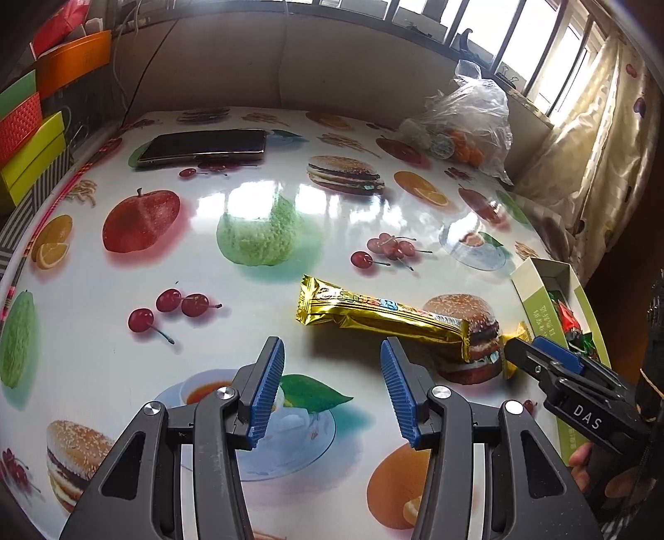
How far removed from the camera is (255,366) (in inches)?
3.68

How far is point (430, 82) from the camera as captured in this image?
1.253 ft

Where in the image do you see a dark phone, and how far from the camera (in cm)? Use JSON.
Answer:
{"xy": [203, 148], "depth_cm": 24.6}

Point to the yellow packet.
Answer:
[510, 366]

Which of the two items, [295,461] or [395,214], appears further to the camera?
[395,214]

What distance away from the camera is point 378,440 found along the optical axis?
129 mm

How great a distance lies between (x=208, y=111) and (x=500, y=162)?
0.526 metres

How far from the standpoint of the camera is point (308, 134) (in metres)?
0.327

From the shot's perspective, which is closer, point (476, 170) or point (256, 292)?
point (256, 292)

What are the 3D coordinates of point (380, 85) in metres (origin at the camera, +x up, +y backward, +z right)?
(0.381, -0.391, 0.099)

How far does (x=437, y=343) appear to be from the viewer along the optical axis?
0.159 metres

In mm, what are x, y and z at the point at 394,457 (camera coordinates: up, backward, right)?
(-108, -124, 39)

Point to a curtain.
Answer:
(581, 166)

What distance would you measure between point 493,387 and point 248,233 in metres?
0.237

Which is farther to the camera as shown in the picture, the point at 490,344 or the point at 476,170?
the point at 476,170

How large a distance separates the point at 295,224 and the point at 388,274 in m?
0.089

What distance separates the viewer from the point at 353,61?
34.7cm

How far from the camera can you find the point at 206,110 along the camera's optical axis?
0.332 metres

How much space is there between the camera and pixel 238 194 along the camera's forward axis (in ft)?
0.725

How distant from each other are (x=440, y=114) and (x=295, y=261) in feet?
1.239

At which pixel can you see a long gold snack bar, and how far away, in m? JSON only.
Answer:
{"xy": [382, 318], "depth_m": 0.154}
